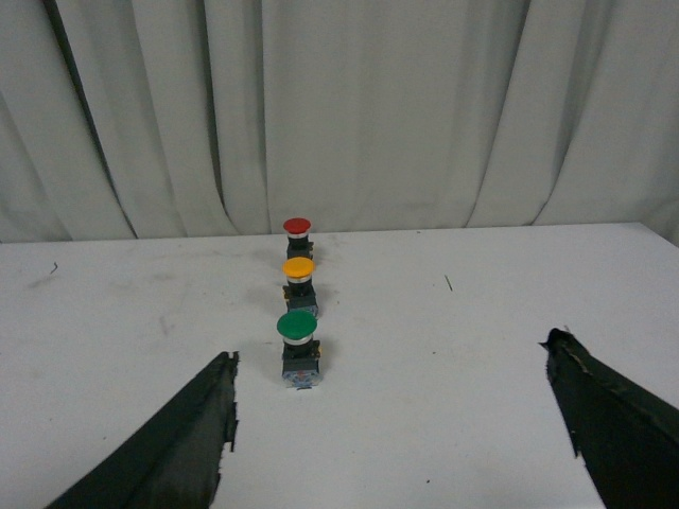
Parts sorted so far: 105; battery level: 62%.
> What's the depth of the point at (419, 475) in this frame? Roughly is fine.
Depth: 0.34 m.
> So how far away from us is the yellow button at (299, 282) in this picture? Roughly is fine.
Its depth is about 0.48 m.
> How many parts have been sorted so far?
105 parts
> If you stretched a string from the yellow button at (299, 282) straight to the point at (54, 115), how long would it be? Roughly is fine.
I'd say 0.42 m.
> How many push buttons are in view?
There are three push buttons.
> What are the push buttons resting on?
a white table
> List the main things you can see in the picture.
push buttons, white table, grey curtain, dark gripper fingers
